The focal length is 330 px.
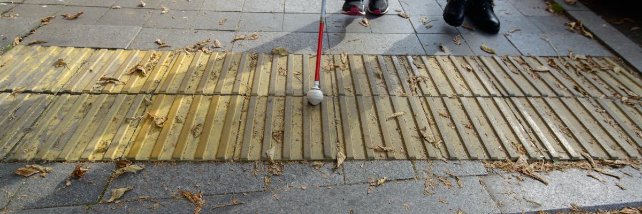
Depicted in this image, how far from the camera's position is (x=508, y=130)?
8.94ft

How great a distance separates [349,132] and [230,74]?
1.35 m

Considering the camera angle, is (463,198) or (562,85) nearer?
(463,198)

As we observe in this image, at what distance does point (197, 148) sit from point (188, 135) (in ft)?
0.59

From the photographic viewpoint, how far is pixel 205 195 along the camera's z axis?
6.82 feet

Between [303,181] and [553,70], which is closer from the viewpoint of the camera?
[303,181]

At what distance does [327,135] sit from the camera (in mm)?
2537

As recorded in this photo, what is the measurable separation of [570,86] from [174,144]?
3729 millimetres

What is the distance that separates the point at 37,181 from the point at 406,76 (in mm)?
3035

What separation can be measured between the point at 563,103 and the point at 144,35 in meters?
4.40

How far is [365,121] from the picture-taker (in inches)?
106

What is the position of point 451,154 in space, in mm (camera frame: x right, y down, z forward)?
(985, 357, 2453)

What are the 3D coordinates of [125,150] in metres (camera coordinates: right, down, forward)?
(-1.40, 0.31, 2.33)

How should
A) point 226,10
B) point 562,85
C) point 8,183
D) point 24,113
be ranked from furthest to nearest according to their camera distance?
1. point 226,10
2. point 562,85
3. point 24,113
4. point 8,183

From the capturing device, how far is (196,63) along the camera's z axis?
327cm

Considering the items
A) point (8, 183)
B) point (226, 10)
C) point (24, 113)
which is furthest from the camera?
point (226, 10)

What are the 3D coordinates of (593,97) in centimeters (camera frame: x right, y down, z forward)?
(264, -9, 316)

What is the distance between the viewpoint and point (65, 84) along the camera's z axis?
2.90 m

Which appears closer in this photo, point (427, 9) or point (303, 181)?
point (303, 181)

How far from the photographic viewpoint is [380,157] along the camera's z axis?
2410 millimetres

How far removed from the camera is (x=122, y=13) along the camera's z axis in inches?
161

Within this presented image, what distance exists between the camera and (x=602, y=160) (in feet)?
8.25

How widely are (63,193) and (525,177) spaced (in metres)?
3.08
